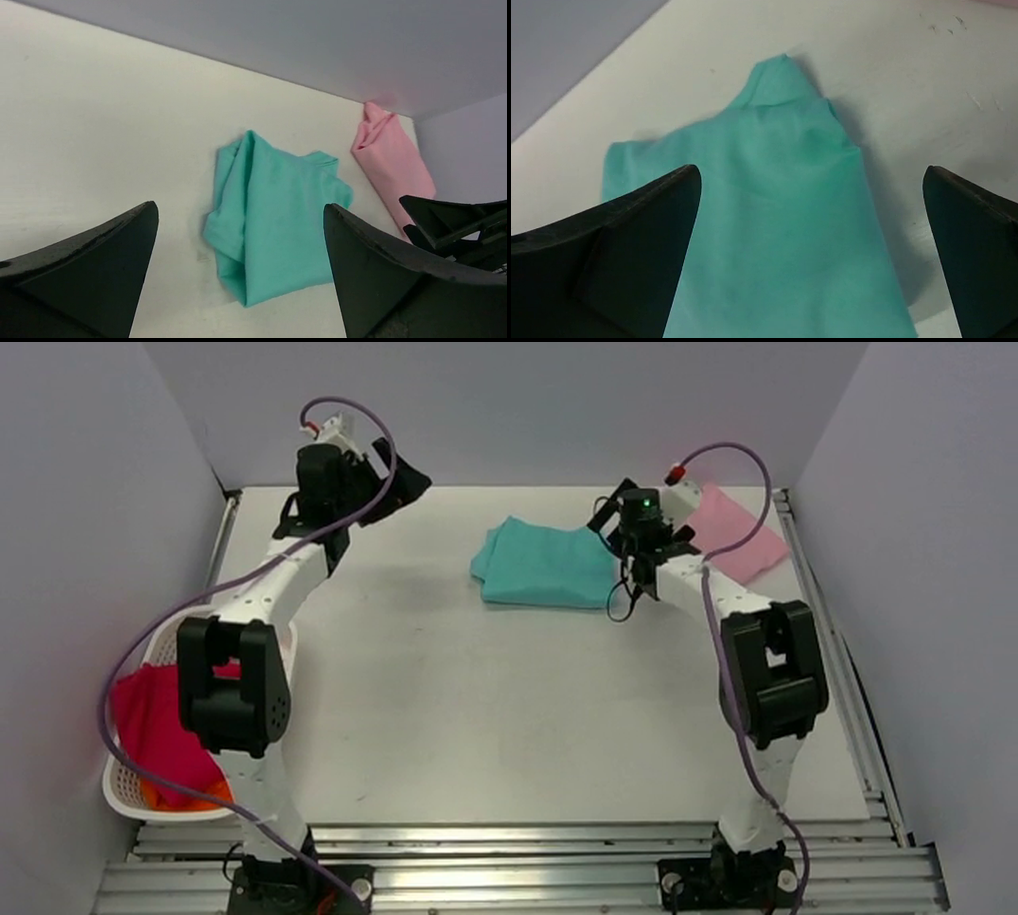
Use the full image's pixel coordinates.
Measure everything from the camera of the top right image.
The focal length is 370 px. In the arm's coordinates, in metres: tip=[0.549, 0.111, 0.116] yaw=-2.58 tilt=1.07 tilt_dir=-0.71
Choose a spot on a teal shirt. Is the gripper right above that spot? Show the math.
Teal shirt: pixel (767, 226)
Where the gripper would land: (881, 167)
Gap right in the picture ~ -0.068 m
Gap up in the picture ~ -0.038 m
Picture right, in the arm's axes = (cos(yaw), sin(yaw)) = (cos(-2.58), sin(-2.58)) = (-0.846, -0.533)
Picture up, in the arm's axes = (-sin(yaw), cos(yaw)) = (0.533, -0.846)
Move = gap right * picture right + gap up * picture up = -0.068 * (-0.846, -0.533) + (-0.038) * (0.533, -0.846) = (0.037, 0.068) m
New position = tip + move = (0.549, 0.111) + (0.037, 0.068) = (0.586, 0.179) m
Distance to move = sqrt(0.037**2 + 0.068**2) = 0.077 m
Lined up (within 0.02 m)? 0.077 >= 0.02, so no
